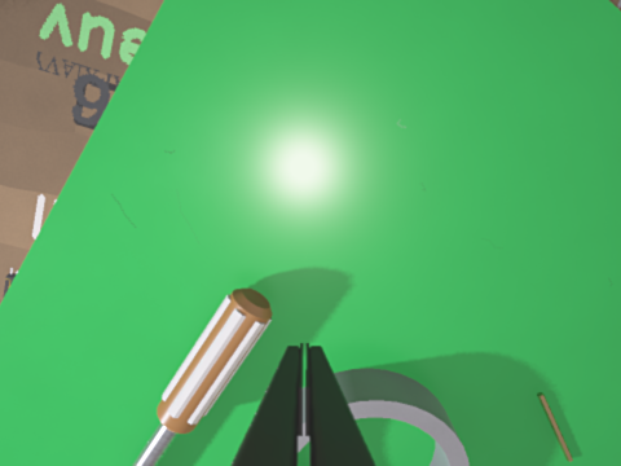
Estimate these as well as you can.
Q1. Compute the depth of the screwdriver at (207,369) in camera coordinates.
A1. 193 mm

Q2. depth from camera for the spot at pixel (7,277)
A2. 199 mm

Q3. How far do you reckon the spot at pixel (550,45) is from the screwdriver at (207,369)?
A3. 189 mm

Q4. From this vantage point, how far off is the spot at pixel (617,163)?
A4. 197 mm

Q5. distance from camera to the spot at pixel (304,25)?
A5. 175 mm

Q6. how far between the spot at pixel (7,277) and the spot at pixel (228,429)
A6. 123 mm

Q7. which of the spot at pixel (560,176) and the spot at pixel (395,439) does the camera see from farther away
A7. the spot at pixel (395,439)

